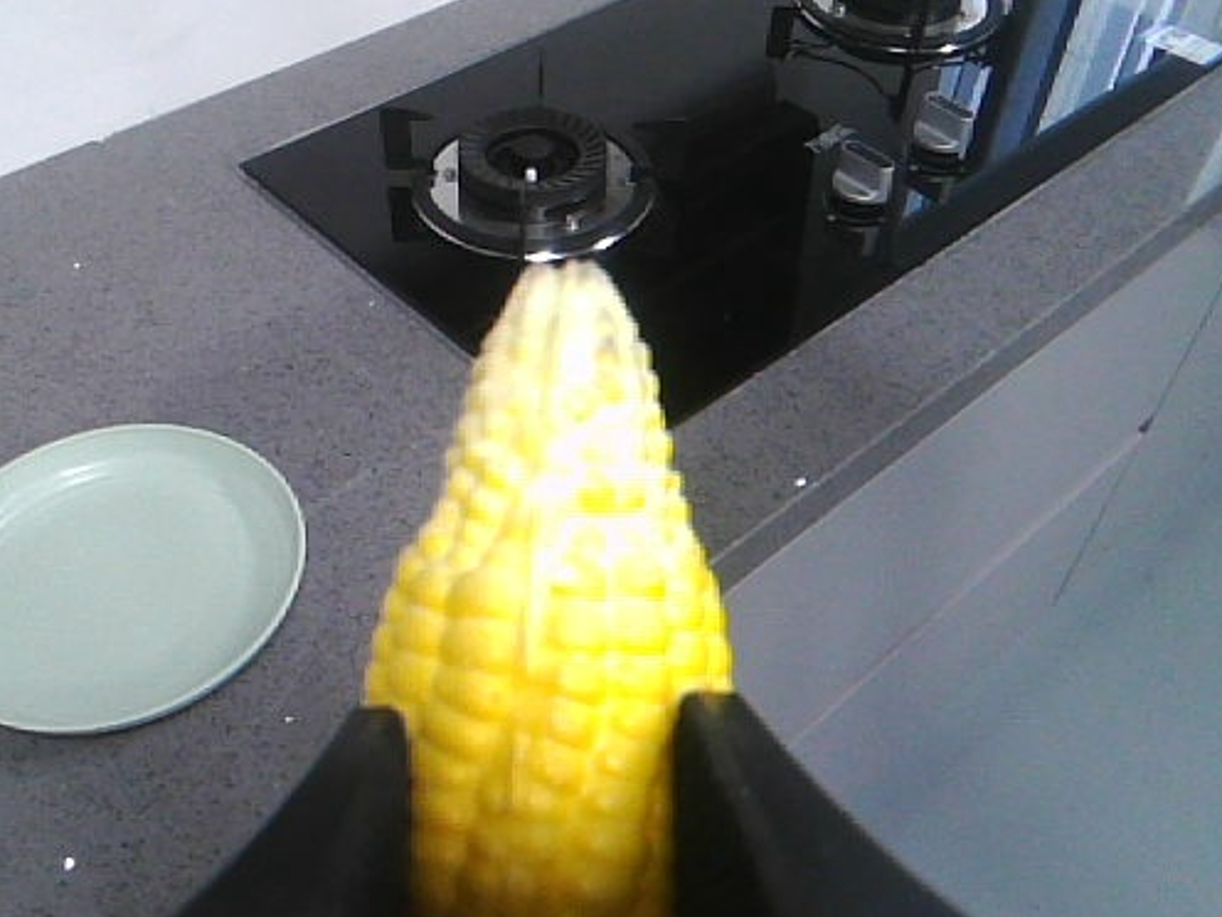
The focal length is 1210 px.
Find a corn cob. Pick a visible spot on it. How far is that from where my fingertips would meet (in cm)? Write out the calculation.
Where the fingertips would meet: at (541, 780), depth: about 12.0 cm
Corn cob: at (553, 615), depth: about 11.3 cm
Ahead = object depth - fingertip depth = 11.3 - 12.0 = -0.7 cm
Right of the fingertips: about 0.1 cm
Down from the fingertips: about -1.7 cm
Total distance = sqrt(ahead^2 + right^2 + down^2) = sqrt((-0.7)^2 + 0.1^2 + (-1.7)^2) = 1.8 cm
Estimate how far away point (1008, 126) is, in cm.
94.9
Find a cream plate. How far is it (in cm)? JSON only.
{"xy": [114, 570], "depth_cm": 64.4}
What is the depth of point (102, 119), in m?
0.924
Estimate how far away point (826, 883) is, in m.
0.083
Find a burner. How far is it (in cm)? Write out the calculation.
Position in the image: (530, 183)
Edge pixels: (429, 183), (651, 183)
Size in pixels = 651 - 429 = 222 px
True size: about 15.9 cm
Distance from the camera = focal length * true size / size in pixels = 1210 * 15.9 / 222 = 86.7 cm
